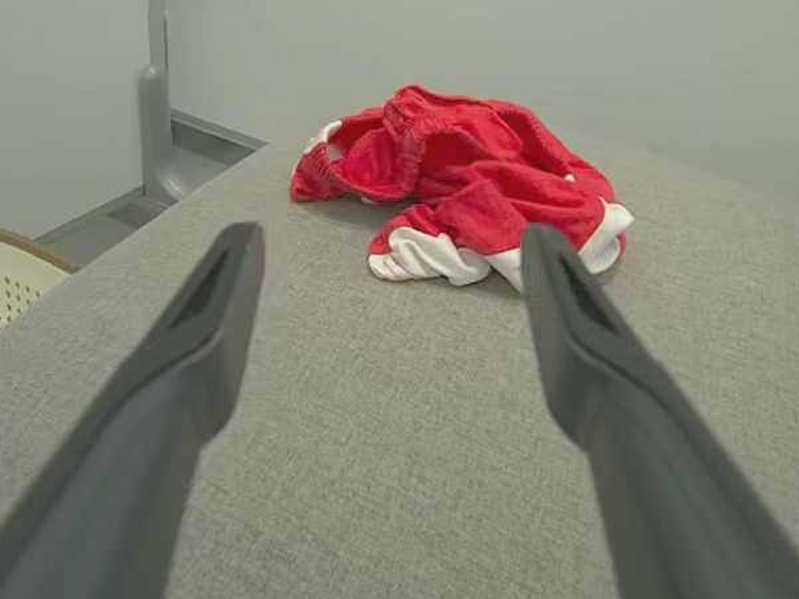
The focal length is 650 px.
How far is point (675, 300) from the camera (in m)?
0.334
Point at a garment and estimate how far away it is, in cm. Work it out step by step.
Pixel: (462, 155)
Opposite edges: (298, 164), (630, 224)
Size in pixels = √((630 - 298)² + (224 - 164)²) = 337 px
Actual size ≈ 17.8 cm
Depth = focal length · actual size / size in pixels = 650 · 17.8 / 337 = 34.3 cm
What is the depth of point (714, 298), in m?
0.340
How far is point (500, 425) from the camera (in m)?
0.257
